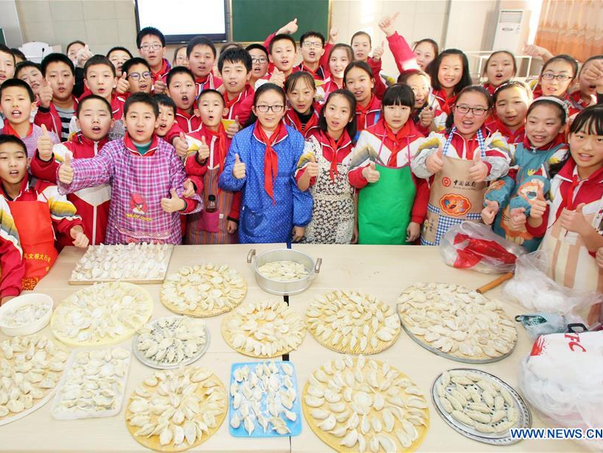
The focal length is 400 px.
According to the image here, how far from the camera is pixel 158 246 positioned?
1836mm

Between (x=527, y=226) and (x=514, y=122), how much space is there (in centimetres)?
76

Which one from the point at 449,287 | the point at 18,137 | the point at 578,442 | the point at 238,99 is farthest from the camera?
the point at 238,99

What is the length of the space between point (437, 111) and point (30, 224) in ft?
7.82

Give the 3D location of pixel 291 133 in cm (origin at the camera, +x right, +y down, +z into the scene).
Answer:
(-5, -52, 223)

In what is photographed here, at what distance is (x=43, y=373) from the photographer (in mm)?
1224

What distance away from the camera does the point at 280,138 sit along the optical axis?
2190 mm

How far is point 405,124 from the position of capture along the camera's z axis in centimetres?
218

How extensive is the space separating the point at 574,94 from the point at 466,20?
322 cm

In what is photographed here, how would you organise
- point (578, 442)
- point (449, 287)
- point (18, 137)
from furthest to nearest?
1. point (18, 137)
2. point (449, 287)
3. point (578, 442)

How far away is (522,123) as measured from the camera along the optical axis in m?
2.32

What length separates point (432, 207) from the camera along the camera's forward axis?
223 centimetres

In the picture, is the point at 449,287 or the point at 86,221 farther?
the point at 86,221

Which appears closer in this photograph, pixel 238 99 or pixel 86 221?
pixel 86 221

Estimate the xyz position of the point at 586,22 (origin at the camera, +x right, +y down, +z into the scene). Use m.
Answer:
(3.05, -2.18, 4.36)

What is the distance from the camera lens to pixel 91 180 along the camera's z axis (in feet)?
6.22

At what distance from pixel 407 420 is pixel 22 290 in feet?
5.33

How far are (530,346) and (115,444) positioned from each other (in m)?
1.33

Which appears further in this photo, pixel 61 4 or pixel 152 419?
pixel 61 4

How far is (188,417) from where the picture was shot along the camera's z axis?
1109 millimetres

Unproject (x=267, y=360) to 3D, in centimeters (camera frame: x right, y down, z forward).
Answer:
(-11, 44, 131)

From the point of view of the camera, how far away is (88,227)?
2166mm

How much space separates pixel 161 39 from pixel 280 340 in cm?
286
